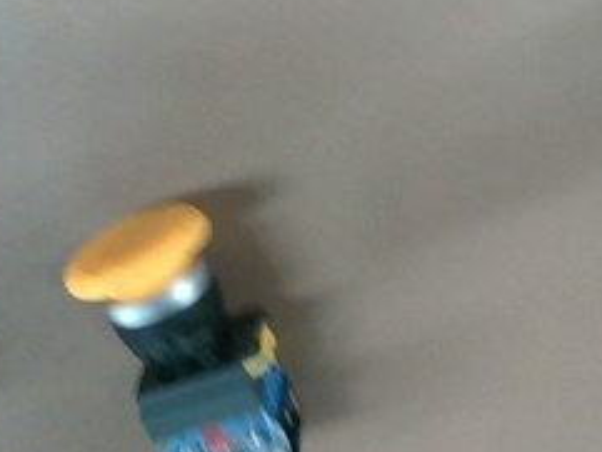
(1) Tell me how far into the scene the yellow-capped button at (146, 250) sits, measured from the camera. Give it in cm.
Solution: 24.3 cm
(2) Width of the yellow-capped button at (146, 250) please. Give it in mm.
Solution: 39 mm
